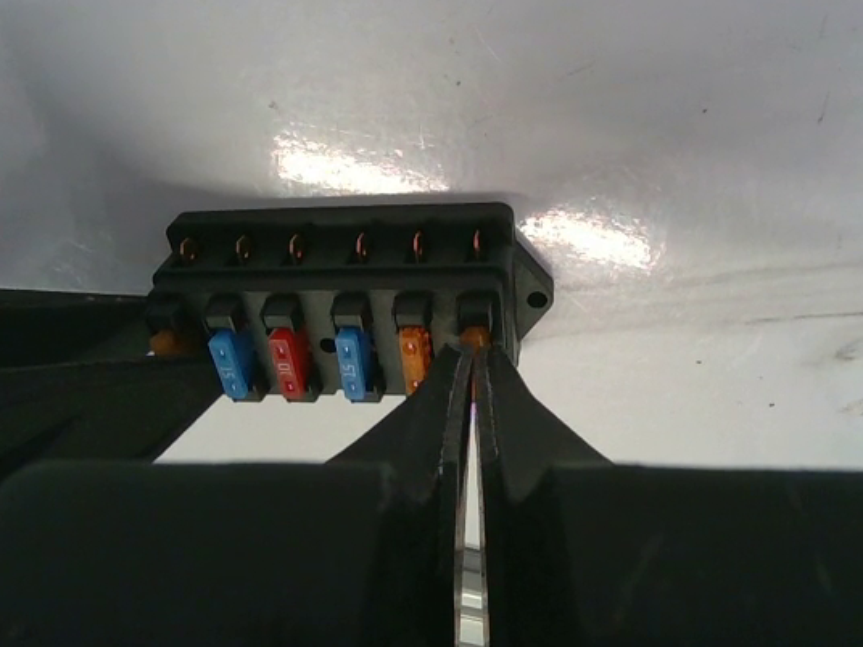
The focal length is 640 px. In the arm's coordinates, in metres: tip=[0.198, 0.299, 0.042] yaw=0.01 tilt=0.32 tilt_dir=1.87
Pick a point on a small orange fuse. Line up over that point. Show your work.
Small orange fuse: pixel (412, 340)
Spot straight below the gripper: (464, 335)
Gap right in the picture ≈ -0.011 m
Gap up in the picture ≈ 0.003 m
Picture right, in the arm's axes = (cos(yaw), sin(yaw)) = (cos(0.01), sin(0.01)) = (1.000, 0.010)
Picture up, in the arm's axes = (-sin(yaw), cos(yaw)) = (-0.010, 1.000)
Move = gap right · picture right + gap up · picture up = -0.011 · (1.000, 0.010) + 0.003 · (-0.010, 1.000) = (-0.011, 0.003) m
Goal = tip + move = (0.198, 0.299) + (-0.011, 0.003) = (0.187, 0.302) m
Length of the move = √((-0.011)² + 0.003²) = 0.011 m
Already lined up (within 0.02 m)? 0.011 < 0.02, so yes
